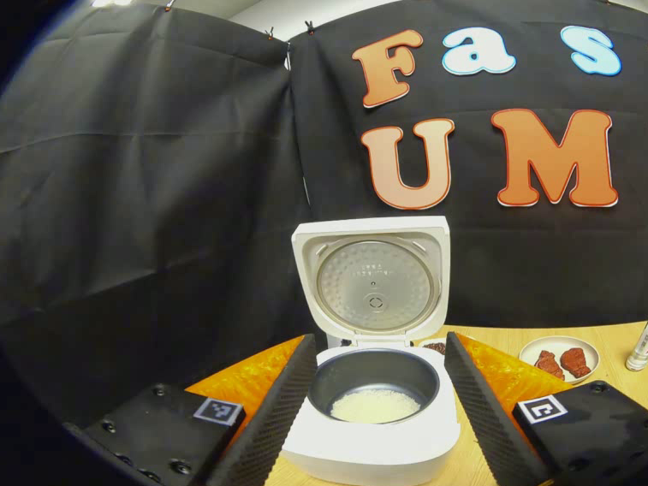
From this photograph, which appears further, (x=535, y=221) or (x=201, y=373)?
(x=201, y=373)

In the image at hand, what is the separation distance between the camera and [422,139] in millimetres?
768

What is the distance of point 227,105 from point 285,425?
1.009m

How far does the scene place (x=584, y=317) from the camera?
51.8cm

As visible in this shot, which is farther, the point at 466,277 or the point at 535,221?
the point at 466,277

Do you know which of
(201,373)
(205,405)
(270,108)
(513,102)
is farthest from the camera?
(270,108)

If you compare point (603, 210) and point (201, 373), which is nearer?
point (603, 210)

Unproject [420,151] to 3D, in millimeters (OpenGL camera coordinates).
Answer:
(300, 334, -784)

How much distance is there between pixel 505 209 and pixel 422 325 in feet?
1.640

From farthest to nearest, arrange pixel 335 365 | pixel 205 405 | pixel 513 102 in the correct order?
pixel 513 102
pixel 335 365
pixel 205 405

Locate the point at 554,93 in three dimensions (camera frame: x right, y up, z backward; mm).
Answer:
(622, 481, -448)

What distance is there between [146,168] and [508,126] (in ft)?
3.295

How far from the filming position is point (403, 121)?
0.797 m

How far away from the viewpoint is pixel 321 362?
16.57 inches

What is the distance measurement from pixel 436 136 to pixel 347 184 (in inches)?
15.98

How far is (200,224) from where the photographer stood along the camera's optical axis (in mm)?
745

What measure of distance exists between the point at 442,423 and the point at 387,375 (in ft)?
0.660

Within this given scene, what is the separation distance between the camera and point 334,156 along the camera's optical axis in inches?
40.47

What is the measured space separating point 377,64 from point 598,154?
0.830m

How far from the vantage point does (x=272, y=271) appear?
974mm

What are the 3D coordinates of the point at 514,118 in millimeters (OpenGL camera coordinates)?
(519, 401, -556)

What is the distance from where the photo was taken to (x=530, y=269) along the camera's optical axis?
24.82 inches

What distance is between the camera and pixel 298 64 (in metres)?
1.017
